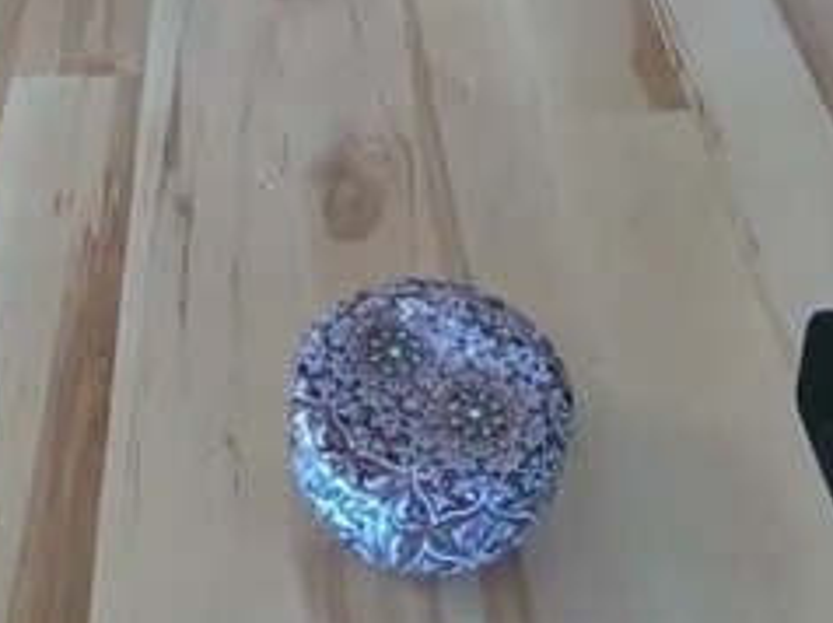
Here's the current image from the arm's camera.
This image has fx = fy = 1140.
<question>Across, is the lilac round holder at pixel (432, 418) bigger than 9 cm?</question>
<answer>no</answer>
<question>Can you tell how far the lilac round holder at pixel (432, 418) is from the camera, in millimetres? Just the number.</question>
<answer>242</answer>
